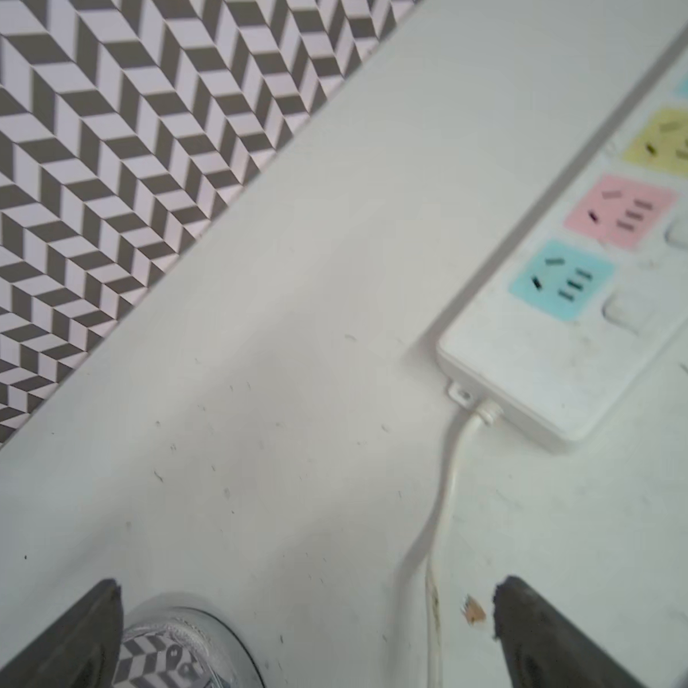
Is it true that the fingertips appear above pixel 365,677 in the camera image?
yes
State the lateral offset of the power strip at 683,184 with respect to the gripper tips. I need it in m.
0.192m to the right
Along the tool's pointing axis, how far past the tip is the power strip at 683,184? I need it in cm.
about 14.6cm
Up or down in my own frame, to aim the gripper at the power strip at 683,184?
up
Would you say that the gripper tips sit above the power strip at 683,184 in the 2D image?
no
